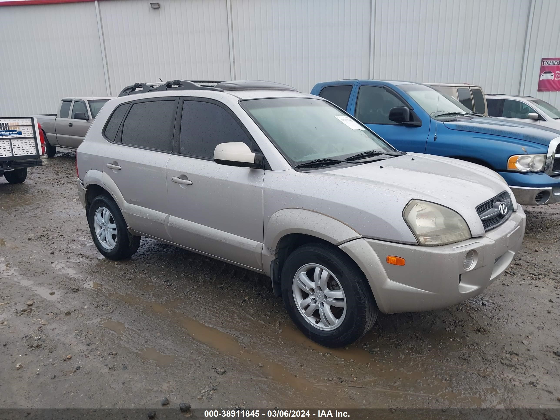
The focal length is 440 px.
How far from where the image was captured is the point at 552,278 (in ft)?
14.3

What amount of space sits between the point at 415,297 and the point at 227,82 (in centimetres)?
272

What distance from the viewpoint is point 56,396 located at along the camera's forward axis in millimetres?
2797

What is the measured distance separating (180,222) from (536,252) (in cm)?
405

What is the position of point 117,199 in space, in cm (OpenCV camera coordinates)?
(-172, -11, 463)

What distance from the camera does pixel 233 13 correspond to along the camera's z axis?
1562 cm

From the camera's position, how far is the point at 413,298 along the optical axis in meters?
2.81

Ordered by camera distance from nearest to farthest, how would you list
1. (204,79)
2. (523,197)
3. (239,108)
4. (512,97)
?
1. (239,108)
2. (523,197)
3. (512,97)
4. (204,79)

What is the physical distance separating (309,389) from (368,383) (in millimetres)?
390

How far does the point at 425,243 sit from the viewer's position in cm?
271

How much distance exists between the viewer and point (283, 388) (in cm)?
282

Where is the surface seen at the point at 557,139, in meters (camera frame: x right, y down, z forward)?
(3.44, -0.87, 5.40)

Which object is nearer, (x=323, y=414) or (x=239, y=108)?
(x=323, y=414)

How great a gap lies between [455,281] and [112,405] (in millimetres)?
2265

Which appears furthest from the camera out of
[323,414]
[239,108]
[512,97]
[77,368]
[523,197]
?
[512,97]

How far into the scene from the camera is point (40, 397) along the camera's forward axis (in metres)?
2.79

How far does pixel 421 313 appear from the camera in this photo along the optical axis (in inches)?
146

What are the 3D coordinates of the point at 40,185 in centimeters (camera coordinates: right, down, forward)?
(-542, -54, 989)

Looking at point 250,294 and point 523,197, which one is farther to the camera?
point 523,197

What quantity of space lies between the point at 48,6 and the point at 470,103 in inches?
656

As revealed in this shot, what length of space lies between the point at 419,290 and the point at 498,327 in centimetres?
120

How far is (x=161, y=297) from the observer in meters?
4.18
